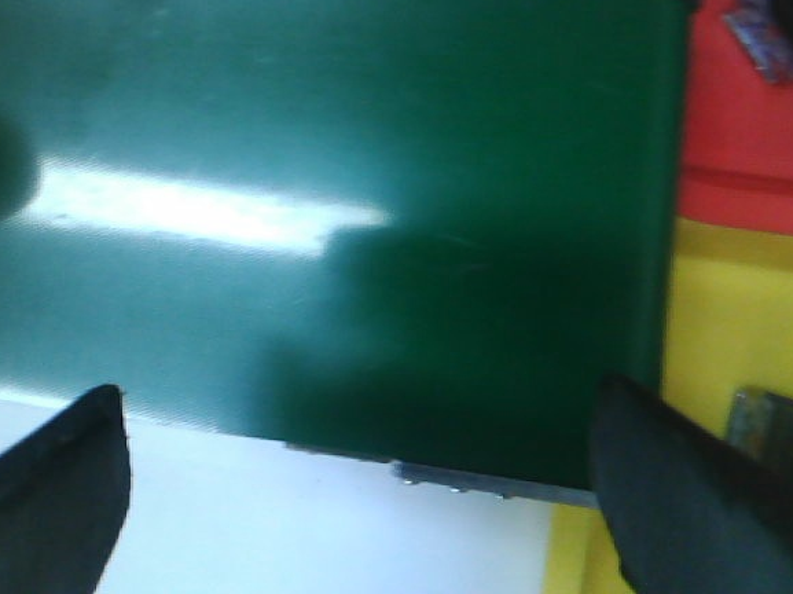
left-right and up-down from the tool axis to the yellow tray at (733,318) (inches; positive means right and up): 6, -2
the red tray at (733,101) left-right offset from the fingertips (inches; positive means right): 6
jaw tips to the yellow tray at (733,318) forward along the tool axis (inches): 6
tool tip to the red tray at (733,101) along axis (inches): 7
